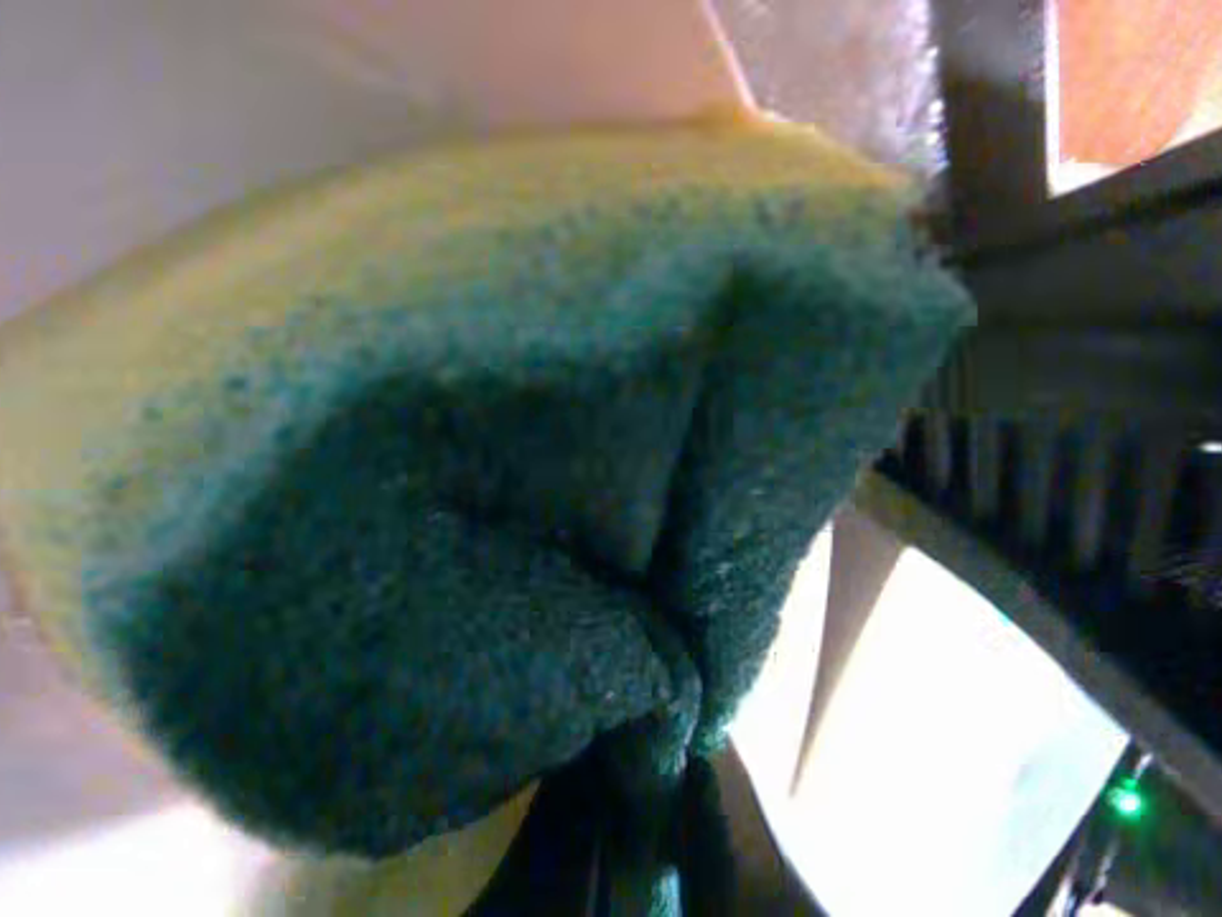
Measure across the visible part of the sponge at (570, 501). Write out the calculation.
Physical span ≈ 7.8 cm
Edges: (42, 627), (894, 424)
Apparent span = √((894 − 42)² + (627 − 424)²) = 876 px
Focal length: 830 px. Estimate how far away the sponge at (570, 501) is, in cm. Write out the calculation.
Distance = focal length × physical span / apparent span = 830 × 7.8 / 876 = 7.4 cm
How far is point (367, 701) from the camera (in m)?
0.080
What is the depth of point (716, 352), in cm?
7.8
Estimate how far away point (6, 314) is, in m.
0.064
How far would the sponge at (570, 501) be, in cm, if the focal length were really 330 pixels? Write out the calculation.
Distance = focal length × physical span / apparent span = 330 × 7.8 / 876 = 2.9 cm
